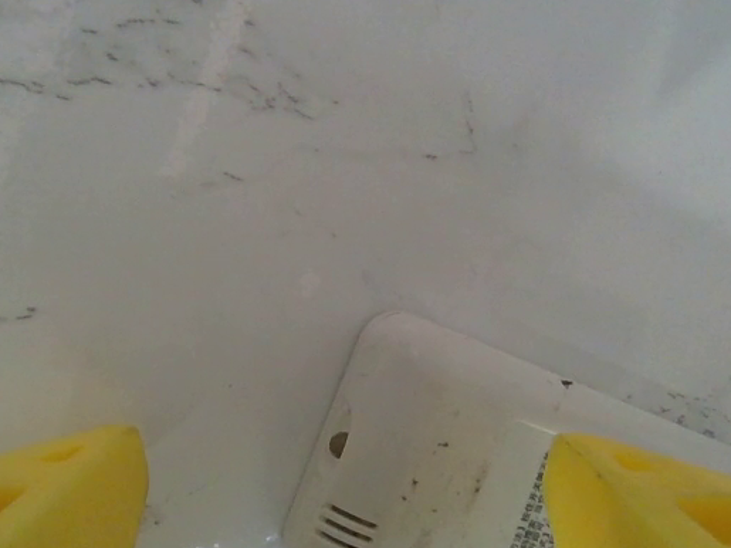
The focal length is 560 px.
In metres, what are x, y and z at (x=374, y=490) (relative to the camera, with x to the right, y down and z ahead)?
(0.001, 0.037, 0.095)

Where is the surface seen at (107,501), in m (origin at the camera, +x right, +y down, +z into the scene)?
(-0.038, 0.034, 0.080)

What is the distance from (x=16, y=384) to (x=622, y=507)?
0.299ft

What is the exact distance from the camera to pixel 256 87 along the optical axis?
0.321 ft

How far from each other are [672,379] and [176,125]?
0.130 m

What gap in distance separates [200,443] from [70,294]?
1.35 inches

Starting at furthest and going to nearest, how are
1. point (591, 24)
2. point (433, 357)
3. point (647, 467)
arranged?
point (591, 24)
point (433, 357)
point (647, 467)

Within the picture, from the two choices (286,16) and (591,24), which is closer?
(286,16)

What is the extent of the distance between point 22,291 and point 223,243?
0.033m

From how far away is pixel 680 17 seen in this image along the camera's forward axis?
0.135 metres

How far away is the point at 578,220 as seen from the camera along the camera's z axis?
0.416 feet

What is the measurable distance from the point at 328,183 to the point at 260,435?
0.048m

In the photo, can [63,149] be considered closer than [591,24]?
Yes

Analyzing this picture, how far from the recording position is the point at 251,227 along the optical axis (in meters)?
0.099

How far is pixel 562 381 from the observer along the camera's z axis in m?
0.108

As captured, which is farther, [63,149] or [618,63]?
[618,63]

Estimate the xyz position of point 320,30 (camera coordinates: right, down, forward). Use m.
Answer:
(-0.008, -0.044, 0.102)

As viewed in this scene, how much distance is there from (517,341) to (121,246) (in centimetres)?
8.3

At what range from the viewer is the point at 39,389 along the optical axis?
0.287 ft

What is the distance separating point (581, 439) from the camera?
0.089 m

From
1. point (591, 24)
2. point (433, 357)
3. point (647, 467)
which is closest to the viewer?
point (647, 467)

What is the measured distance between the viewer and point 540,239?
0.123 meters

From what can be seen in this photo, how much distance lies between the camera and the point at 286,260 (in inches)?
4.01
